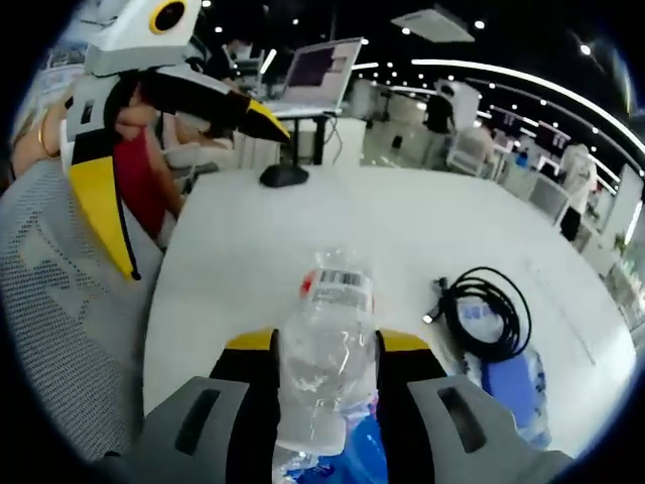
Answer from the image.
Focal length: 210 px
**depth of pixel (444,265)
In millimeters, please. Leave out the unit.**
258

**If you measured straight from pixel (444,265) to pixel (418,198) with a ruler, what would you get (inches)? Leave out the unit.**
8.6

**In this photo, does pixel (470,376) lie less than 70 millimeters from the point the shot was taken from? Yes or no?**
no

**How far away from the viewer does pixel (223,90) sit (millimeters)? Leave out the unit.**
123

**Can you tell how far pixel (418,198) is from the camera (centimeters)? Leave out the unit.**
43.1

